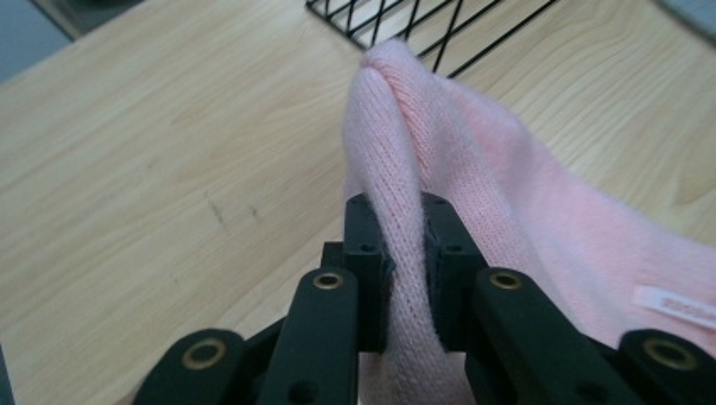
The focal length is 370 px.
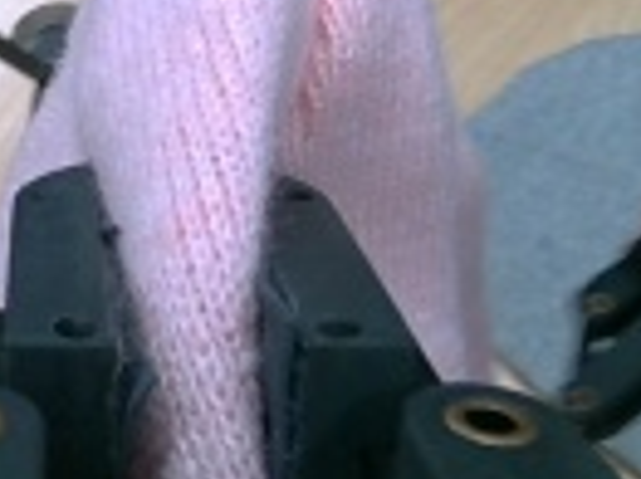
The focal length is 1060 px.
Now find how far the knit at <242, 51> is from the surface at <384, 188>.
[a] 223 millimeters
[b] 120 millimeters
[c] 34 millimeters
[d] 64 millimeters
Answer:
c
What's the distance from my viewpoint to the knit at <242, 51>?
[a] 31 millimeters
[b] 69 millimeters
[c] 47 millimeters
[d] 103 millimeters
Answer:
d
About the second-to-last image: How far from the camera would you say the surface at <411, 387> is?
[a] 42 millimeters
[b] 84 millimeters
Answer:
b
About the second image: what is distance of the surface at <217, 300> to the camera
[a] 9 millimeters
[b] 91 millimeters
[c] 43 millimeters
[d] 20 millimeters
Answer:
b
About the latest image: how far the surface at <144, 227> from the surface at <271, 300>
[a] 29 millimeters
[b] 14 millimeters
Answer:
b
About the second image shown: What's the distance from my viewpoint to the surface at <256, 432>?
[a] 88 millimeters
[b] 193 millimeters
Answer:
a
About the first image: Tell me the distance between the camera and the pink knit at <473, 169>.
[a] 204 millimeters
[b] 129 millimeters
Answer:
b
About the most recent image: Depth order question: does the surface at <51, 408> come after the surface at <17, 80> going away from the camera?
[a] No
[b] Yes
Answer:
a
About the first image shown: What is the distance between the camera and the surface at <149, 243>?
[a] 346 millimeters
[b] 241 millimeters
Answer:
b
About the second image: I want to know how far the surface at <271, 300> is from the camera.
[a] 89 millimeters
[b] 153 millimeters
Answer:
a
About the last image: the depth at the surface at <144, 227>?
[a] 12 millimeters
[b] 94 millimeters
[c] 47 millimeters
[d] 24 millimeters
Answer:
b
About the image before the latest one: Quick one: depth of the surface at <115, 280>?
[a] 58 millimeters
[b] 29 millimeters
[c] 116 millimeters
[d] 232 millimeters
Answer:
d
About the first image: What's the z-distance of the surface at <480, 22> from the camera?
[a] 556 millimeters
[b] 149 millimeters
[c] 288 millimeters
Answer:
c
